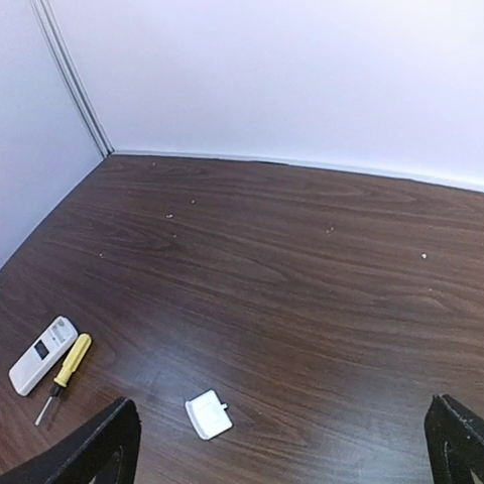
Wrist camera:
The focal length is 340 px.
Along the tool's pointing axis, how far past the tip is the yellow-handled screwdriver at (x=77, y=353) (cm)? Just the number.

23.2

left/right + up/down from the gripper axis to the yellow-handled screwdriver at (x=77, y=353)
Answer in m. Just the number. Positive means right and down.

-0.273, 0.210

